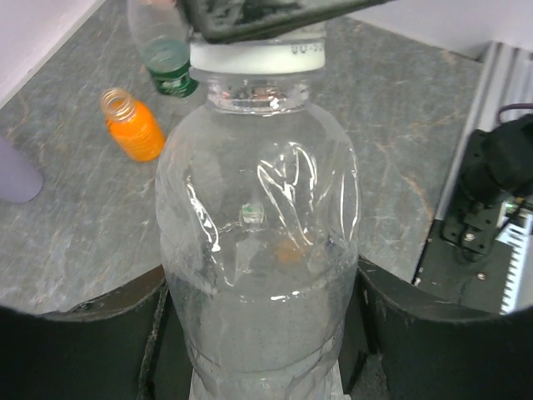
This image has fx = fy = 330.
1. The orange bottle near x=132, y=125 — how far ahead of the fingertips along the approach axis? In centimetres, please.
27.1 cm
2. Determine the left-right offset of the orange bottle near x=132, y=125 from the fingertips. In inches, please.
7.2 in to the left
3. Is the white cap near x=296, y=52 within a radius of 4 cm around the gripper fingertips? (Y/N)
N
